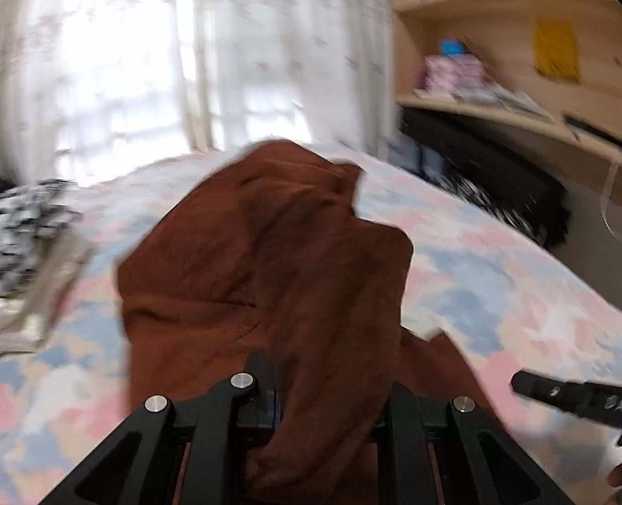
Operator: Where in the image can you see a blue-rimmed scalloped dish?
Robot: No blue-rimmed scalloped dish in view, so I can't say.
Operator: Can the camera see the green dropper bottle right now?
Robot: No
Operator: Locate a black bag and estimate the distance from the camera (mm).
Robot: 489,186, 795 mm
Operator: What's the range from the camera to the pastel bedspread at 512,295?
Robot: Roughly 319 mm
